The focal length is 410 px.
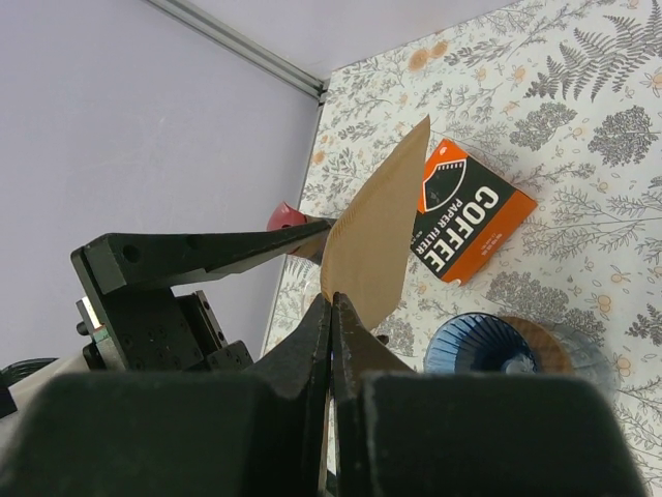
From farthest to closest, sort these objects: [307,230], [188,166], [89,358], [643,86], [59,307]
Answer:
[188,166] > [59,307] > [643,86] > [307,230] > [89,358]

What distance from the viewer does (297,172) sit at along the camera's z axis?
0.907 meters

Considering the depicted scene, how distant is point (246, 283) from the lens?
86.1 centimetres

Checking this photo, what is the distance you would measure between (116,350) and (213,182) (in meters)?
0.680

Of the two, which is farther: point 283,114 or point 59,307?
point 283,114

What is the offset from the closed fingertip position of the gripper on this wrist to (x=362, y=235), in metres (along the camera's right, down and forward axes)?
(0.012, -0.026, 0.008)

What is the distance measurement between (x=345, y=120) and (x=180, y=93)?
1.005 feet

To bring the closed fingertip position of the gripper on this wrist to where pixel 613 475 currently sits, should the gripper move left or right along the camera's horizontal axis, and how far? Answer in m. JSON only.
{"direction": "right", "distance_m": 0.022}

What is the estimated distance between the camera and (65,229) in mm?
645

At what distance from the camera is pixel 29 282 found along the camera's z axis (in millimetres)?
622

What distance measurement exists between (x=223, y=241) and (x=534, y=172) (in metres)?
0.409

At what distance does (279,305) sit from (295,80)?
47.7 centimetres

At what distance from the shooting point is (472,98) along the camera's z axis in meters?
0.561

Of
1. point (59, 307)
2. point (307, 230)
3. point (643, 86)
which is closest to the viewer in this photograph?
point (307, 230)

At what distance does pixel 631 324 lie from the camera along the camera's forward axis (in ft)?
1.220

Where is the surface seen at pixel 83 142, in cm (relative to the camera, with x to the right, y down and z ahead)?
(-40.6, -17.8, 64.6)

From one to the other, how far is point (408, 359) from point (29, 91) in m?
0.676

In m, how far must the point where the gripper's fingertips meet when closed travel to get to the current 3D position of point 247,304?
0.746

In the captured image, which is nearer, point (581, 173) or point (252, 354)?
point (581, 173)

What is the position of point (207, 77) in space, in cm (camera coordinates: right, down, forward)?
(-24.0, -33.0, 75.8)

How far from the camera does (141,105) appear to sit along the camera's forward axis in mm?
693

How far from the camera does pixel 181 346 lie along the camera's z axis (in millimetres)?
181

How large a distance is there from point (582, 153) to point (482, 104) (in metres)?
0.161

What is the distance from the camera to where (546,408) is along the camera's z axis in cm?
3.2

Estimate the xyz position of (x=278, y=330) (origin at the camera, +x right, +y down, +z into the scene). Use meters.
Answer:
(-0.109, 0.151, 0.788)

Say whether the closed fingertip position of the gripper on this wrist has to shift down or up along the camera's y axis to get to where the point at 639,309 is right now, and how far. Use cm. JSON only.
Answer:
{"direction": "down", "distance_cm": 3.2}
